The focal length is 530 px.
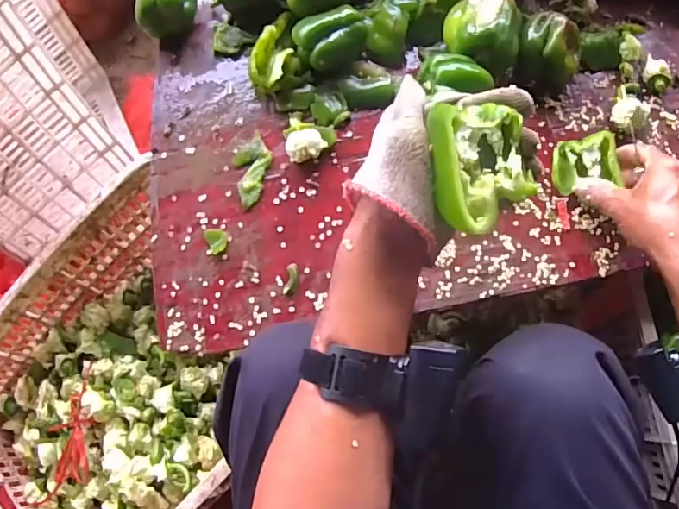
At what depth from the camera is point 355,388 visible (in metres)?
0.33

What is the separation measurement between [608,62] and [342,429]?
1.575ft

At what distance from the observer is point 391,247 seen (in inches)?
13.45

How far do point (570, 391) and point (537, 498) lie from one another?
82 mm

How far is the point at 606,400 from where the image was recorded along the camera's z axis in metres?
0.33

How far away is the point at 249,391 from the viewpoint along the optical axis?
386mm

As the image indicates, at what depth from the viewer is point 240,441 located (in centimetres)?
39.1

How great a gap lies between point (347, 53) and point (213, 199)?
7.81 inches

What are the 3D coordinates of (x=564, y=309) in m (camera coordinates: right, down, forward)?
(0.340, 0.086, 0.755)

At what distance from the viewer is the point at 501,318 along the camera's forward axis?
0.78 m

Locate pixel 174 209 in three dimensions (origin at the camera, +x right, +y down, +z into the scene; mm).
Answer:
(-173, -45, 532)

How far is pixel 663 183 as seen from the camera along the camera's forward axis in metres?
0.37

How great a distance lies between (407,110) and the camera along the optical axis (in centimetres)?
34.1

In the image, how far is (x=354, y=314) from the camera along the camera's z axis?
336 millimetres

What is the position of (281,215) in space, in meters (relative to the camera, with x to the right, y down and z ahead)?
(-0.058, -0.037, 0.516)
